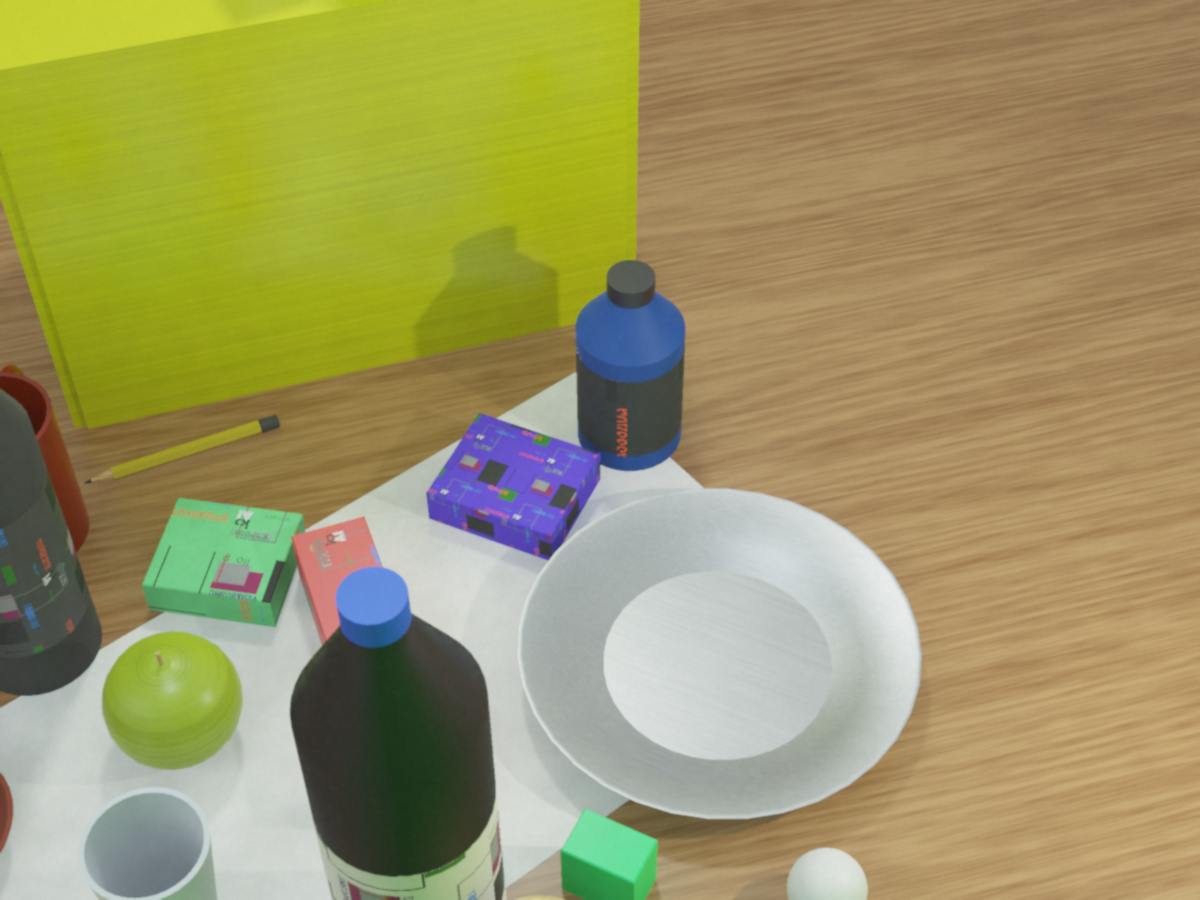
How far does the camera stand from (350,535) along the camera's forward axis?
1136mm

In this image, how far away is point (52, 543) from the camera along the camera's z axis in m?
1.040

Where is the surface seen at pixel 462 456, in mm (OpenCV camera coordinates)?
(-88, 4, 1195)

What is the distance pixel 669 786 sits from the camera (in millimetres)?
1046

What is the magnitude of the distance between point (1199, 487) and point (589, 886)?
493mm

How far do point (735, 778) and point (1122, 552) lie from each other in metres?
0.304

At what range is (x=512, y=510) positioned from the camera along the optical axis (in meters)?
1.165

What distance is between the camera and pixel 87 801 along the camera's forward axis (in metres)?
1.060

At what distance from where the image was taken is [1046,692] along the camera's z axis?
3.629 feet

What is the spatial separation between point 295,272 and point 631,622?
0.315 m

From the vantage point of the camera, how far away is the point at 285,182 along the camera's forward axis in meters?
1.147

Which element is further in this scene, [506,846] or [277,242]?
[277,242]

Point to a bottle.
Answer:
[630,371]

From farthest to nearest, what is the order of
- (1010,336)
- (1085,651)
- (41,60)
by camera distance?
(1010,336) > (1085,651) > (41,60)

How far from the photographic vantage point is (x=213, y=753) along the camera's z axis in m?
1.054

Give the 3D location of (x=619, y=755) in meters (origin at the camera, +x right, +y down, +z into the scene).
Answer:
(0.011, 0.174, 1.063)

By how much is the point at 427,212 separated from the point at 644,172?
0.893ft

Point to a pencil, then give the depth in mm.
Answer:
[188,449], 1226 mm

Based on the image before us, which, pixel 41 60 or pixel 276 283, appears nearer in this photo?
pixel 41 60
